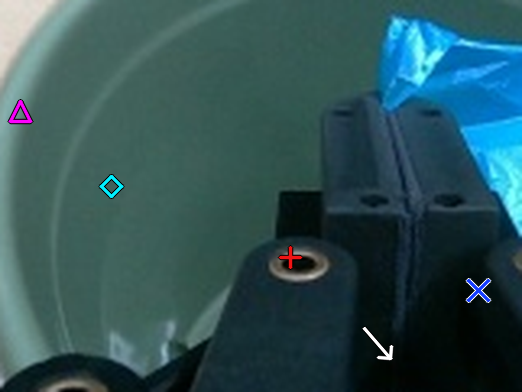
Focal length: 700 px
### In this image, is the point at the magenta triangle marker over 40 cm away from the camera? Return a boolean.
False

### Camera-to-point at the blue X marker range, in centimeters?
7.4 cm.

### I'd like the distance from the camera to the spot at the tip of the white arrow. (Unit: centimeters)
8.6 cm.

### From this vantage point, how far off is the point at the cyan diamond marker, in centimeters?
21.5 cm.

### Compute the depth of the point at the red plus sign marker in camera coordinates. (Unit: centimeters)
7.5 cm.

